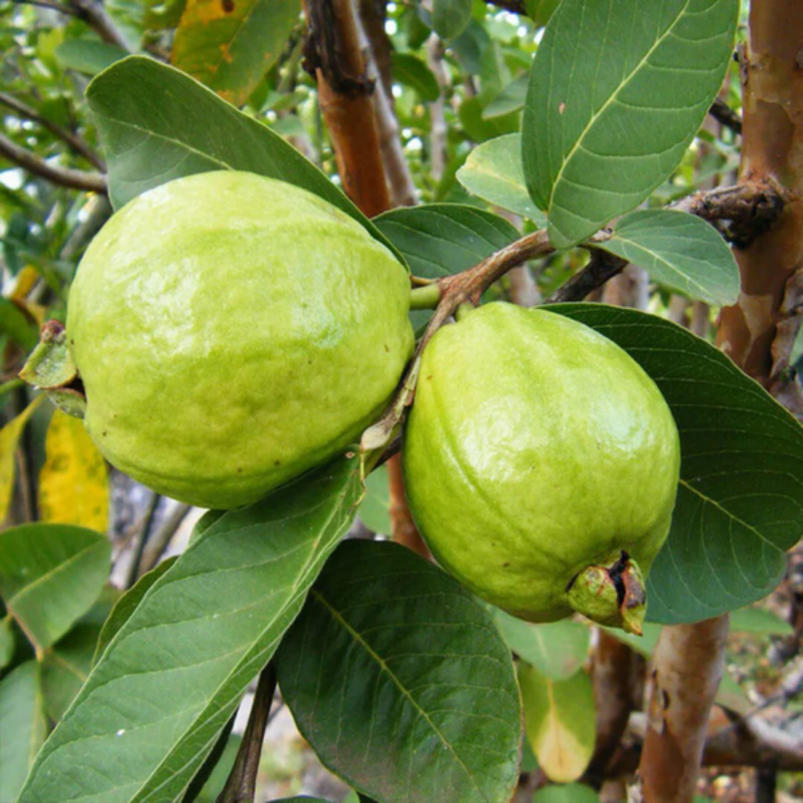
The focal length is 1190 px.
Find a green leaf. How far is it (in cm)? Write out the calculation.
Pixel: (189, 137)
Opposite edges: (87, 99), (384, 241)
Apparent size = √((384 - 87)² + (241 - 99)²) = 329 px
Physical size ≈ 8.0 cm
Distance = focal length · physical size / apparent size = 1190 · 8.0 / 329 = 28.9 cm
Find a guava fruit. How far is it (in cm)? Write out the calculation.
Pixel: (233, 335)
Opposite edges: (86, 402), (399, 262)
Apparent size = √((399 - 86)² + (402 - 262)²) = 343 px
Physical size ≈ 7.3 cm
Distance = focal length · physical size / apparent size = 1190 · 7.3 / 343 = 25.3 cm
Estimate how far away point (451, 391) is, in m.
0.259
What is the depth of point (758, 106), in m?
0.329
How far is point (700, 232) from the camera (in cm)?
29.0
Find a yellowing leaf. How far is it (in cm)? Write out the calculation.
Pixel: (72, 477)
Opposite edges: (59, 410), (82, 526)
Apparent size = √((82 - 59)² + (526 - 410)²) = 118 px
Physical size ≈ 4.9 cm
Distance = focal length · physical size / apparent size = 1190 · 4.9 / 118 = 49.4 cm
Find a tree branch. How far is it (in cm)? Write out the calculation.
Pixel: (681, 707)
Opposite edges: (660, 802), (699, 622)
Apparent size = √((699 - 660)² + (802 - 622)²) = 184 px
Physical size ≈ 6.3 cm
Distance = focal length · physical size / apparent size = 1190 · 6.3 / 184 = 40.7 cm
